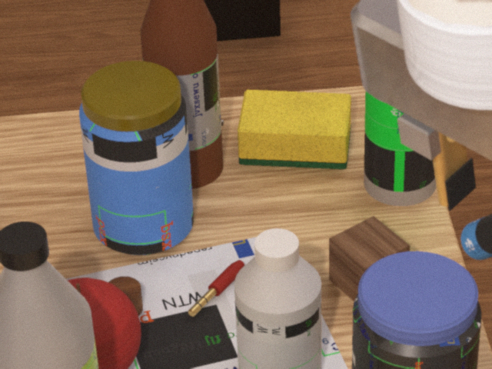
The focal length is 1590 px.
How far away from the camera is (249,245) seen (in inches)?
49.47

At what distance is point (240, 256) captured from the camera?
1247 mm

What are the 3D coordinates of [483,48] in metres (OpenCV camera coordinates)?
(0.088, -0.050, 0.584)

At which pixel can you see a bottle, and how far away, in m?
(278, 307), 1.072 m

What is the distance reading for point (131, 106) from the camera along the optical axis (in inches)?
46.21

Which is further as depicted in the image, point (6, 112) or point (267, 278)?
point (6, 112)

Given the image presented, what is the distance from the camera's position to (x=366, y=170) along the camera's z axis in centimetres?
129.3

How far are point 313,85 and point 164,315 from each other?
1.65 meters

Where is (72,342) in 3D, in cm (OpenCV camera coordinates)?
(-10.5, 9.5, 95.7)

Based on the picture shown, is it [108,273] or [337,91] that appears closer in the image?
[108,273]

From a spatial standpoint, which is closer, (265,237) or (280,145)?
(265,237)

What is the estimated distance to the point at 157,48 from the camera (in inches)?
48.46

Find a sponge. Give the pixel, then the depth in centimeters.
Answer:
(294, 129), 131.1 centimeters

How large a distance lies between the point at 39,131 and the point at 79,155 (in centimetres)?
5.2

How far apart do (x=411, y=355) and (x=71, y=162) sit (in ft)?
1.51

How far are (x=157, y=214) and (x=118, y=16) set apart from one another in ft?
5.99

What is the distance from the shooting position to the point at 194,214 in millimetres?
1289

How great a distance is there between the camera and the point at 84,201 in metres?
1.31

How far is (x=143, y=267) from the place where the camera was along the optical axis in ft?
4.07
